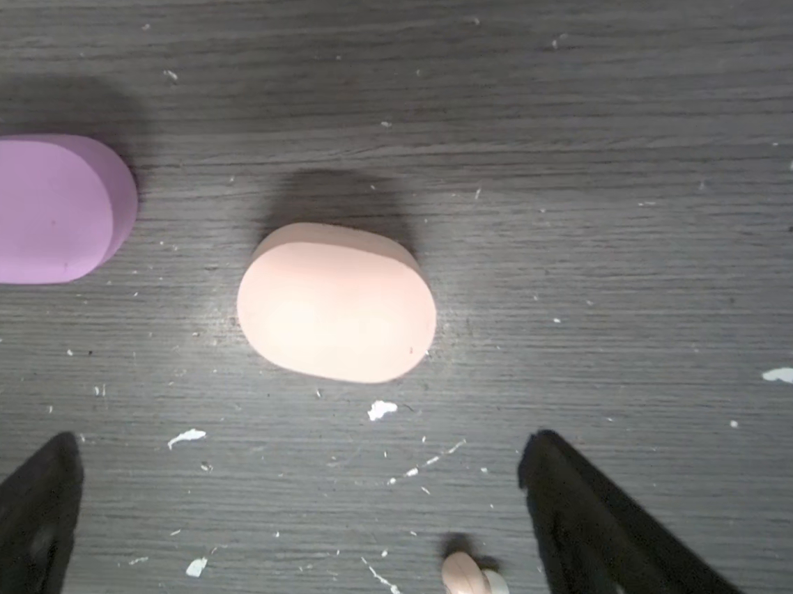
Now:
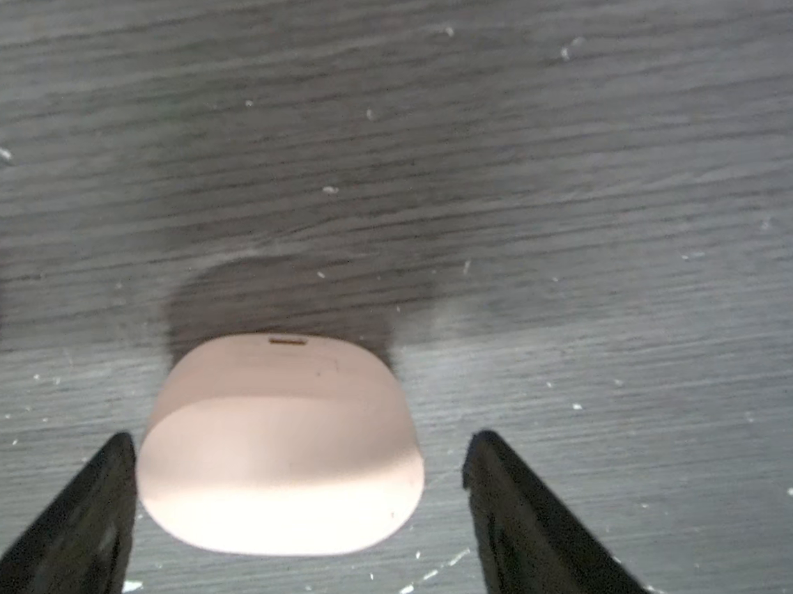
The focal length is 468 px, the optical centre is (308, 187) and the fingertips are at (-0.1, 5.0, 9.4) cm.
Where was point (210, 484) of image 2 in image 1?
[287, 311]
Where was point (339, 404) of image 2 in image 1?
[381, 258]
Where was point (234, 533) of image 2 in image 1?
[299, 354]
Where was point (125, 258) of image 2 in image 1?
[239, 159]
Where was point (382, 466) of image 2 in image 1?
[408, 311]
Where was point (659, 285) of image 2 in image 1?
[621, 225]
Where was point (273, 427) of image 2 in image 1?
[335, 269]
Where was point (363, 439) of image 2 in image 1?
[396, 286]
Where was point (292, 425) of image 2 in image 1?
[348, 268]
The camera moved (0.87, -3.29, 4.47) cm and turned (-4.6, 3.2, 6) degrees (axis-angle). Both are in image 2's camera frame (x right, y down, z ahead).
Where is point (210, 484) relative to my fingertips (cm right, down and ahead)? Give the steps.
Match in image 1: (287, 311)
Lens distortion: small
With the camera's turn undone = (287, 311) rotated by (4.6, -3.2, -6) degrees = (272, 275)
Disparity in y = 275 - 484 = -209 px
Pixels from centre = 275 - 187 = 88 px
Depth = (focal length · move down - pixels from centre · move ahead) / disparity = (468 · (-3.29) - 88 · 4.47) / (-209) = (-1539.72 - 393.36) / (-209) = -1933.08 / (-209) = 9.2 cm
Right of the camera ≈ -1.9 cm
Down from the camera ≈ 5.5 cm
From the fingertips = (right, down, depth) - fingertips = (-1.9, 5.5, 9.2) - (-0.1, 5.0, 9.4) = (-1.8, 0.5, -0.2) cm
Between the fingers? yes
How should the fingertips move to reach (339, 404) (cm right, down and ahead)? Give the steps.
Match in image 1: (381, 258)
Lens distortion: small
With the camera's turn undone = (381, 258) rotated by (4.6, -3.2, -6) degrees = (359, 213)
Disparity in y = 213 - 404 = -191 px
Pixels from centre = 213 - 187 = 26 px
Depth = (focal length · move down - pixels from centre · move ahead) / disparity = (468 · (-3.29) - 26 · 4.47) / (-191) = (-1539.72 - 116.22) / (-191) = -1655.94 / (-191) = 8.7 cm
Right of the camera ≈ 0.6 cm
Down from the camera ≈ 3.8 cm
From the fingertips = (right, down, depth) - fingertips = (0.6, 3.8, 8.7) - (-0.1, 5.0, 9.4) = (0.7, -1.2, -0.7) cm
Between the fingers? maybe
